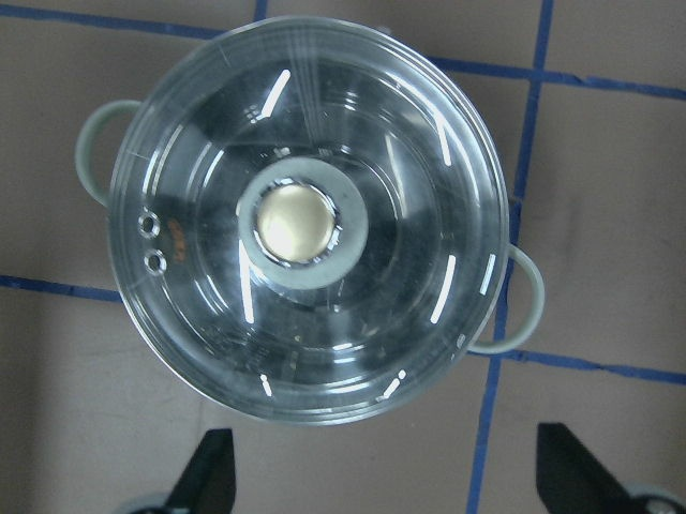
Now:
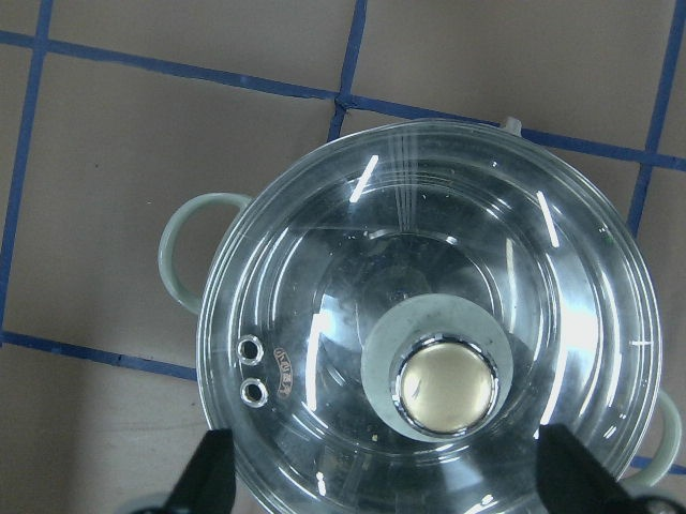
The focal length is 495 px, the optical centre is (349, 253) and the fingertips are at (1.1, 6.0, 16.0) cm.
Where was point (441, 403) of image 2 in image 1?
[290, 235]
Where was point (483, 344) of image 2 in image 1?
[337, 196]
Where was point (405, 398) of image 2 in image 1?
[261, 231]
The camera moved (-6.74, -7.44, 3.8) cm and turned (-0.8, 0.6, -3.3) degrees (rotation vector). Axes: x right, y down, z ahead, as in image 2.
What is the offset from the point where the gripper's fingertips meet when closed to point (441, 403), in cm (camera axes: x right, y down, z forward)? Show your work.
Match in image 1: (290, 235)
Lens distortion: small
With the camera's turn undone = (290, 235) rotated by (0.8, -0.6, 3.3) degrees = (286, 225)
Parallax in y = 225 - 403 = -178 px
Pixels from centre = 225 - 253 = -28 px
Depth = (focal length × move down - pixels from centre × move ahead) / parallax = (495 × (-7.44) - (-28) × 3.8) / (-178) = (-3682.8 - (-106.4)) / (-178) = -3576.4 / (-178) = 20.1 cm
Right of the camera = (x - centre x) × depth / focal length = (441 - 349) × 20.1 / 495 = 3.7 cm
Down from the camera = (y - centre y) × depth / focal length = (403 - 253) × 20.1 / 495 = 6.1 cm
Offset = (right, down, depth) - fingertips = (3.7, 6.1, 20.1) - (1.1, 6.0, 16.0) = (2.6, 0.1, 4.1) cm
Between the fingers? no
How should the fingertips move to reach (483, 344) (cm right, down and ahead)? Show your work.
Match in image 1: (337, 196)
Lens distortion: small
With the camera's turn undone = (337, 196) rotated by (0.8, -0.6, 3.3) degrees = (335, 188)
Parallax in y = 188 - 344 = -156 px
Pixels from centre = 188 - 253 = -65 px
Depth = (focal length × move down - pixels from centre × move ahead) / parallax = (495 × (-7.44) - (-65) × 3.8) / (-156) = (-3682.8 - (-247)) / (-156) = -3435.8 / (-156) = 22.0 cm
Right of the camera = (x - centre x) × depth / focal length = (483 - 349) × 22.0 / 495 = 6.0 cm
Down from the camera = (y - centre y) × depth / focal length = (344 - 253) × 22.0 / 495 = 4.0 cm
Offset = (right, down, depth) - fingertips = (6.0, 4.0, 22.0) - (1.1, 6.0, 16.0) = (4.9, -2.0, 6.0) cm
Between the fingers? no
